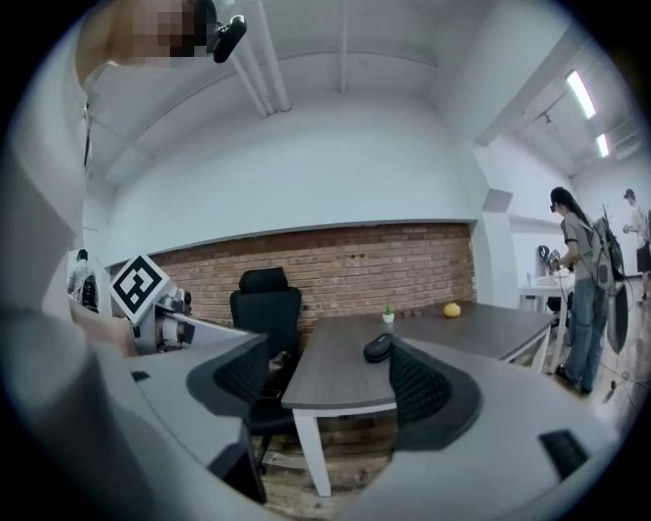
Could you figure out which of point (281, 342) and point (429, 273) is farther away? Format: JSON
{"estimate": "point (429, 273)"}
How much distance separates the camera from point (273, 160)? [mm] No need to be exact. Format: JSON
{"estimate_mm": 1111}
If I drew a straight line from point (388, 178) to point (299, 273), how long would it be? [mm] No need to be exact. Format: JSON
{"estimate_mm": 1006}
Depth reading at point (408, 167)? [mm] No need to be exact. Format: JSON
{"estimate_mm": 1071}
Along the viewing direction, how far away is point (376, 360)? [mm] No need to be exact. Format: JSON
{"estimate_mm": 450}
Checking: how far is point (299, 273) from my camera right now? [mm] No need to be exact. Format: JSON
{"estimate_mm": 1139}
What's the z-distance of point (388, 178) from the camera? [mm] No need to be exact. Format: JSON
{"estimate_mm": 1062}
